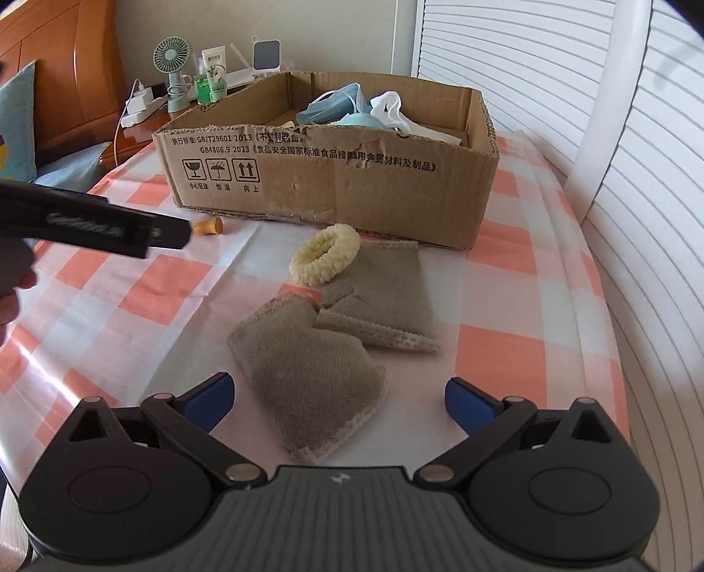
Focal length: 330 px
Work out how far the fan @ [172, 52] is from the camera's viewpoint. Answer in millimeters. Approximately 553 mm.
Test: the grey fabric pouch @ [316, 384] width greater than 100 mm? No.
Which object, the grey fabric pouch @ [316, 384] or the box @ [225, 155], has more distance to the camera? The box.
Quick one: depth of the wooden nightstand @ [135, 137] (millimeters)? Approximately 565 mm.
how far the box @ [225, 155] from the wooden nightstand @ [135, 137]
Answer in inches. Approximately 23 in.
